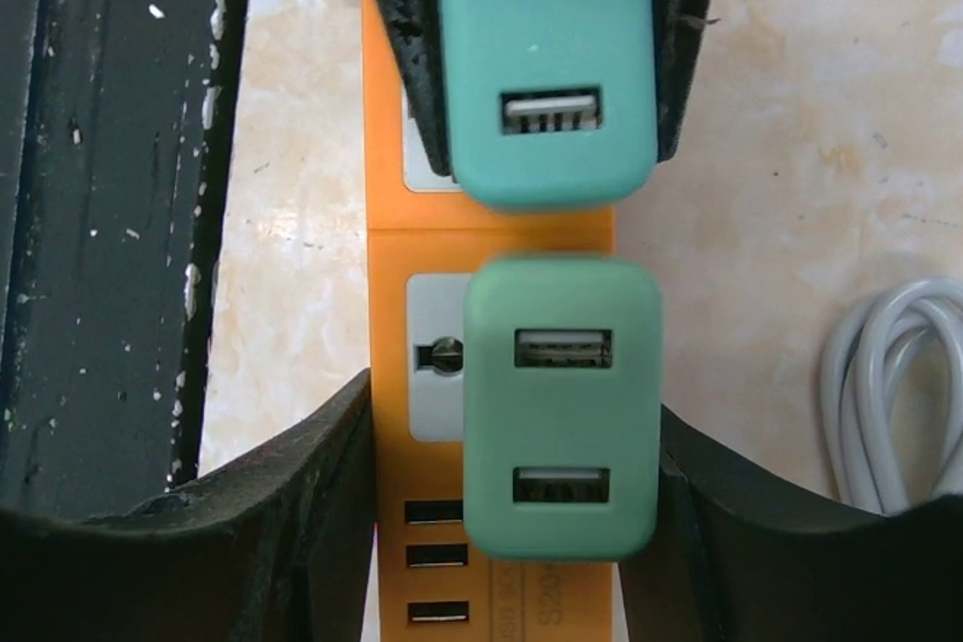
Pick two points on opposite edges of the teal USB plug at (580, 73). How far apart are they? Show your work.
Physical size ≈ 2.5 cm
Edge pixels: (444, 79), (654, 70)
Size in the image = √((654 − 444)² + (79 − 70)²) = 210 px
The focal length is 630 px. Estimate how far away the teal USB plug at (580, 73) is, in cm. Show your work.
Depth = focal length × physical size ÷ size in the image = 630 × 2.5 ÷ 210 = 7.5 cm
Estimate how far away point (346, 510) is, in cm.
10.5
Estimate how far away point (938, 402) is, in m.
0.204
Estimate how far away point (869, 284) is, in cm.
20.8
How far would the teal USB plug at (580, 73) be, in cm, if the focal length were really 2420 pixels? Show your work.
Depth = focal length × physical size ÷ size in the image = 2420 × 2.5 ÷ 210 = 28.8 cm
